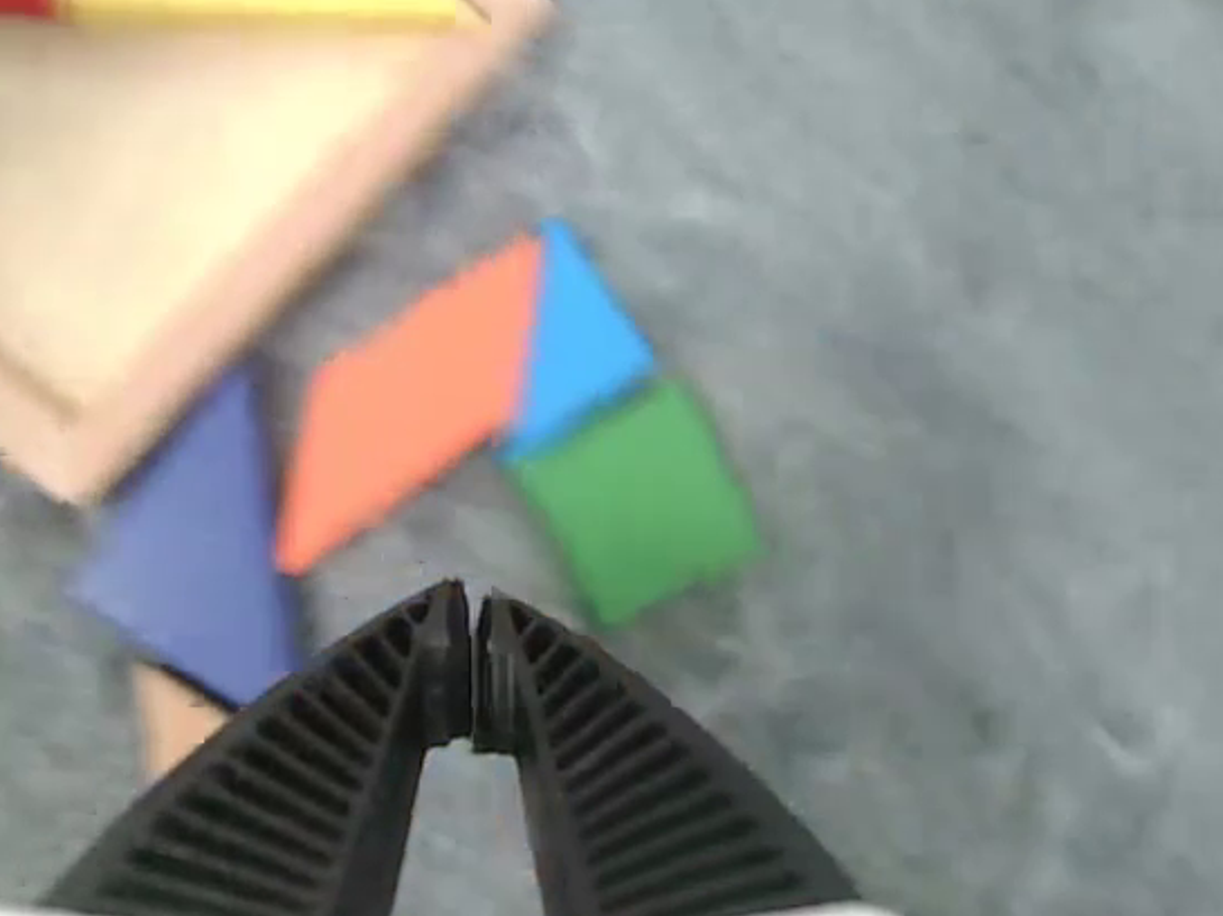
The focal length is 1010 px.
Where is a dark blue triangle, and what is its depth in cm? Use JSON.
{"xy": [203, 557], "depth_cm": 17.0}
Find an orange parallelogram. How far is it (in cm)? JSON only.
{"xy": [405, 398], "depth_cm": 17.9}
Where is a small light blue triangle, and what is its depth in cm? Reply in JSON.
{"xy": [584, 335], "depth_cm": 18.6}
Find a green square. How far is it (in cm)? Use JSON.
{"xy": [633, 501], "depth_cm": 18.5}
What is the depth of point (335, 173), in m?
0.182
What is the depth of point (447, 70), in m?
0.184
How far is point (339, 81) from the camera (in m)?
0.186
